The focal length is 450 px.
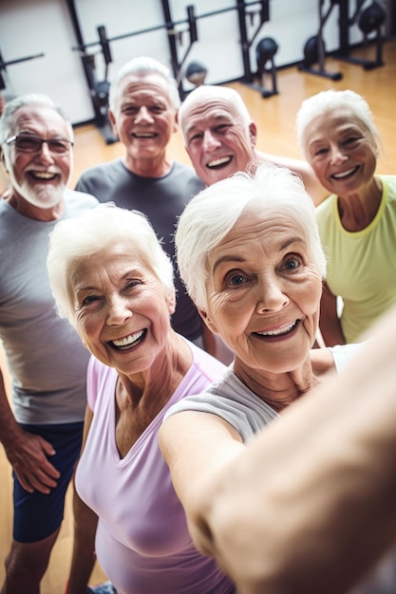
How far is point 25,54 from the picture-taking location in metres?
7.64

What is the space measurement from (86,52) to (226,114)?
7.02 meters

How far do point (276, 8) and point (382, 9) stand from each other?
6.67 feet

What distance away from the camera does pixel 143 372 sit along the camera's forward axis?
4.23 feet

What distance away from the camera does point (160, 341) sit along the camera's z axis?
1.27m

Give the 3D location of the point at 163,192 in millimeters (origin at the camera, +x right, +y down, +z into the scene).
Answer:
(-160, -491, 2084)

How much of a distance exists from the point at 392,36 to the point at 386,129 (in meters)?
5.56

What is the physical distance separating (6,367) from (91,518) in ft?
6.50

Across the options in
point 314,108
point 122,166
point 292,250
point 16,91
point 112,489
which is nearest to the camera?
point 292,250

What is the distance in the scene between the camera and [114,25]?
7.95 meters

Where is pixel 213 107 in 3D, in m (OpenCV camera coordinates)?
(0.06, -0.80, 1.88)

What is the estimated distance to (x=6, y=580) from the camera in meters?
1.79

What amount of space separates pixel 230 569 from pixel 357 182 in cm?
160

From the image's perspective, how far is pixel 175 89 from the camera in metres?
2.20

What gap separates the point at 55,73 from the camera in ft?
26.1

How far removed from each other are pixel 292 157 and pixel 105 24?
5.20 meters

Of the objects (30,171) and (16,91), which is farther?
(16,91)

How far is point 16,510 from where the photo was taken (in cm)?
177

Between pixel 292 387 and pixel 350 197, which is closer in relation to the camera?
pixel 292 387

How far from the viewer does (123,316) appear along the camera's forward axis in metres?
1.22

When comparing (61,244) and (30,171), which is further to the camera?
(30,171)

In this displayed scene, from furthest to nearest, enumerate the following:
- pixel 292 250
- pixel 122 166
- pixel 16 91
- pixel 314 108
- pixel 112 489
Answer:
pixel 16 91, pixel 122 166, pixel 314 108, pixel 112 489, pixel 292 250

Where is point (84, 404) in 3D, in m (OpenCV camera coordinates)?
(-0.47, 0.44, 1.84)
